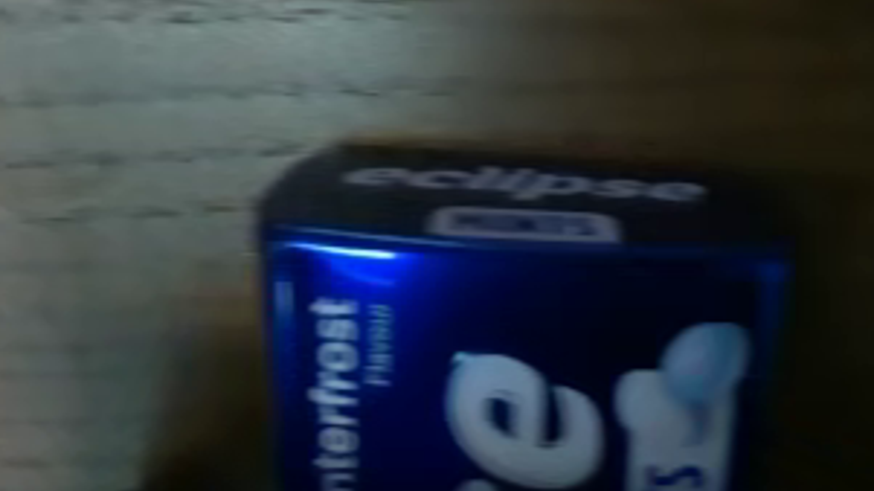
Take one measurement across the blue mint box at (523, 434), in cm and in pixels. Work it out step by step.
True size ≈ 3.5 cm
Opposite edges: (280, 434), (750, 434)
Size in the image = 750 - 280 = 470 px
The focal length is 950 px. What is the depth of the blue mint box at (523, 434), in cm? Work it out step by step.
Distance from the camera = focal length · true size / size in the image = 950 · 3.5 / 470 = 7.1 cm
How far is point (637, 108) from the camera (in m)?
0.086
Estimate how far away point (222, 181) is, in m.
0.087
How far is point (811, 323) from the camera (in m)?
0.092
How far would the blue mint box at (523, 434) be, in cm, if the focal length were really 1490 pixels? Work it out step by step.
Distance from the camera = focal length · true size / size in the image = 1490 · 3.5 / 470 = 11.1 cm
